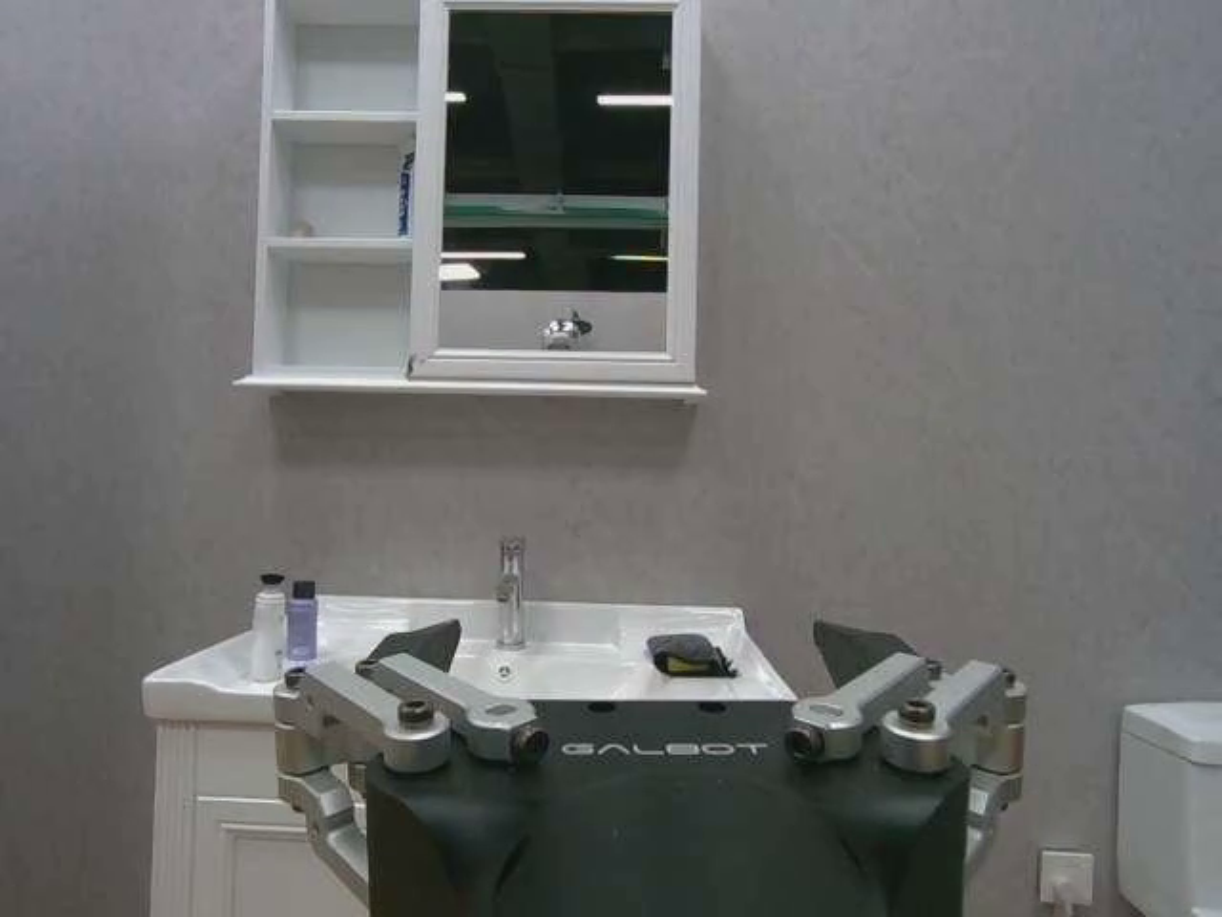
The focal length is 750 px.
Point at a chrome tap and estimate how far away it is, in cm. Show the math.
Position in the image: (510, 639)
Opposite edges: (510, 537), (510, 648)
Span in the image = 648 − 537 = 111 px
Real span ≈ 18.9 cm
Depth = focal length × real span ÷ span in the image = 750 × 18.9 ÷ 111 = 127.7 cm
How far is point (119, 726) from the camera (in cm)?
134.6
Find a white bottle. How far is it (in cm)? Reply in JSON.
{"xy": [270, 602], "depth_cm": 100.1}
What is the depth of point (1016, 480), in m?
1.295
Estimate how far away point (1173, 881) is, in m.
1.153
